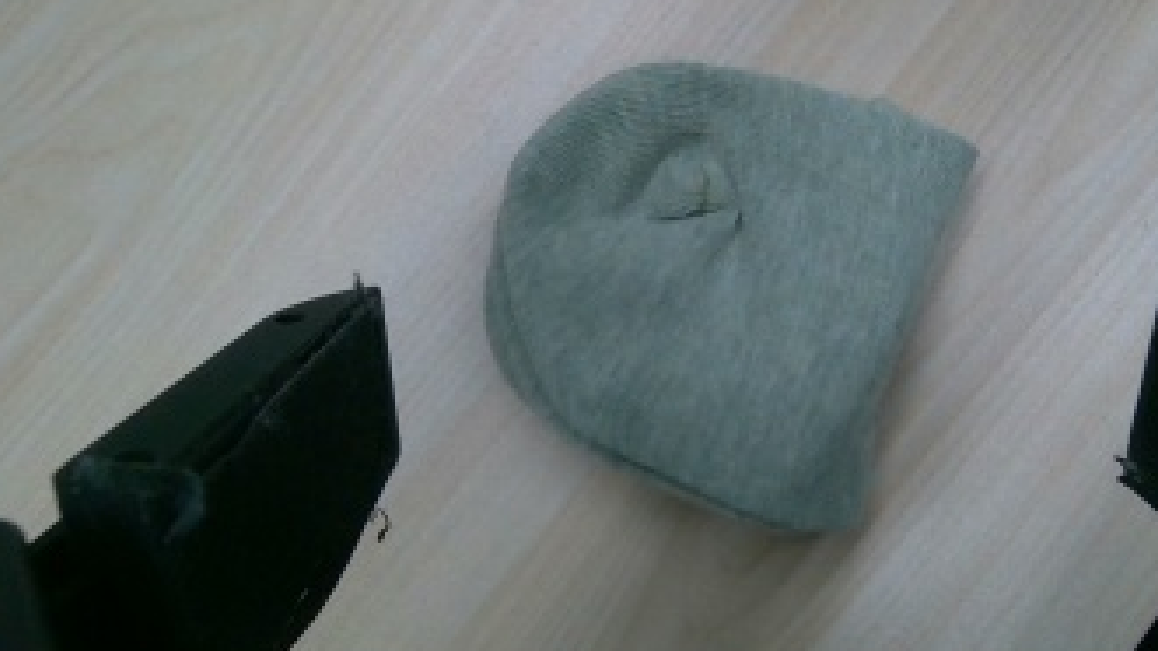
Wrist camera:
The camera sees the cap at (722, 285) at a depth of 0.143 meters.
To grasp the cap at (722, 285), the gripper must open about 0.081 meters.
